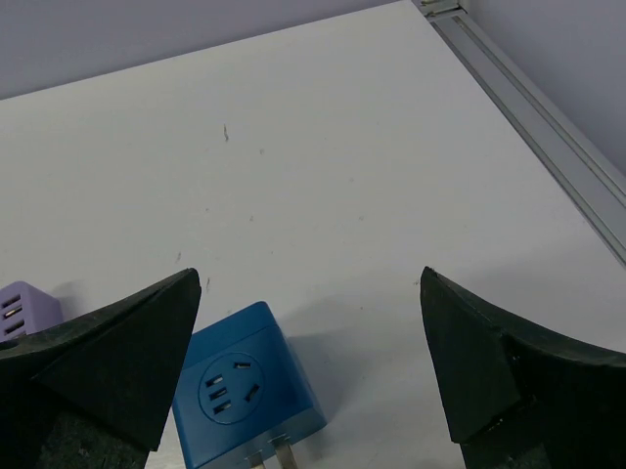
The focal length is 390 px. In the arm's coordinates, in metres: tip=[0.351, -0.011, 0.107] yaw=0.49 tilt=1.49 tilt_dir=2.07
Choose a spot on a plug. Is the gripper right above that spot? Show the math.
Plug: pixel (245, 405)
Where the gripper would land: (338, 361)
Error right in the image ≈ -0.036 m
Error up in the image ≈ -0.035 m
Image right, in the arm's axes = (cos(yaw), sin(yaw)) = (cos(0.49), sin(0.49)) = (0.882, 0.471)
Image up, in the arm's axes = (-sin(yaw), cos(yaw)) = (-0.471, 0.882)
Move = error right * image right + error up * image up = -0.036 * (0.882, 0.471) + (-0.035) * (-0.471, 0.882) = (-0.015, -0.048) m
Goal = tip + move = (0.351, -0.011) + (-0.015, -0.048) = (0.336, -0.059) m
Length of the move = sqrt((-0.015)^2 + (-0.048)^2) = 0.050 m
Lined up (within 0.02 m)? 0.050 >= 0.02, so no
